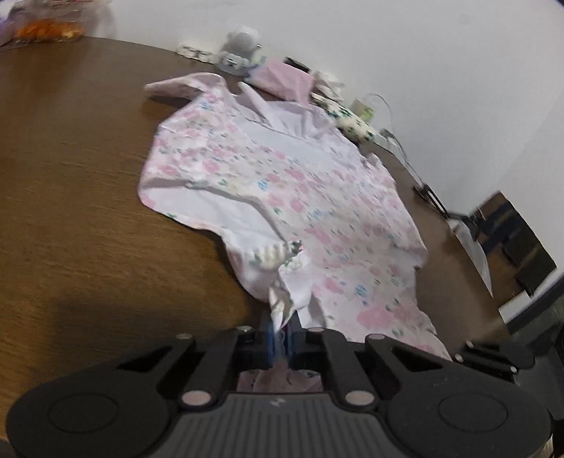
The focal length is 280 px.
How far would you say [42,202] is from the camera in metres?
0.14

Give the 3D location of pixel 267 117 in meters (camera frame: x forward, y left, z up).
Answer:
(0.412, 0.022, 0.175)

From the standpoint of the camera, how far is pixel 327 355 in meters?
0.08

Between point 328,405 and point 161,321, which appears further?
point 161,321

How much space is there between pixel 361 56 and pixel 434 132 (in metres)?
0.42

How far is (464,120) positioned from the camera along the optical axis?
2.812 feet

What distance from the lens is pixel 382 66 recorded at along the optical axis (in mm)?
703

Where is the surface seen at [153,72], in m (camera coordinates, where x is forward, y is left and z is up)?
(0.402, 0.224, 0.282)

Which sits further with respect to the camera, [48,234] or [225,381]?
[48,234]

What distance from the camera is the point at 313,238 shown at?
25.7cm

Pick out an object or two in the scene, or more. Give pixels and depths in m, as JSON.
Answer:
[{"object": "small white round gadget", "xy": [242, 41], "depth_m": 0.554}, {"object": "folded pink cloth", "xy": [283, 80], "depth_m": 0.589}, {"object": "pink floral garment", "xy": [279, 190], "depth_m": 0.288}, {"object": "brown wooden tabletop", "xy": [62, 190], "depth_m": 0.160}]

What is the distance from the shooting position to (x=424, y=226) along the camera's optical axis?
475 mm

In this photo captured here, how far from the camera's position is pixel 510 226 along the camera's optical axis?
2.525ft

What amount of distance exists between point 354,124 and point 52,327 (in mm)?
621

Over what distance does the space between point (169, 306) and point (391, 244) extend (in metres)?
0.27

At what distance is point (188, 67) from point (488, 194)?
1.43 meters

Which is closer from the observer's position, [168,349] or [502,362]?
[168,349]

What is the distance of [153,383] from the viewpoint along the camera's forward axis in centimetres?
5.8
